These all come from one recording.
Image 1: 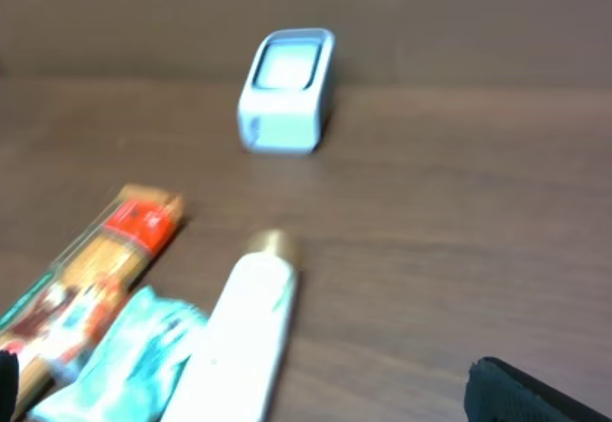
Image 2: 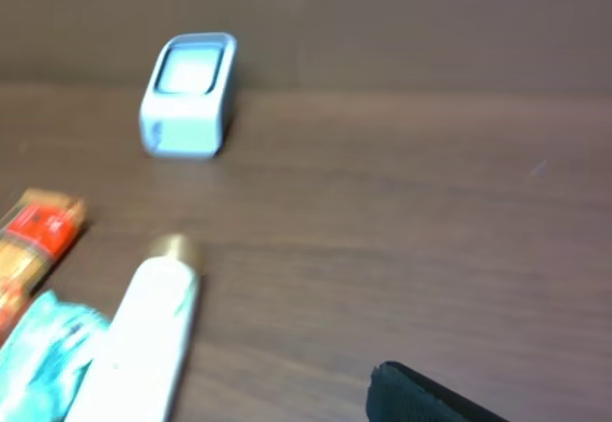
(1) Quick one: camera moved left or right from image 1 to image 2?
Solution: Right
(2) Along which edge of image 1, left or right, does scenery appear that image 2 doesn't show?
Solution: Left
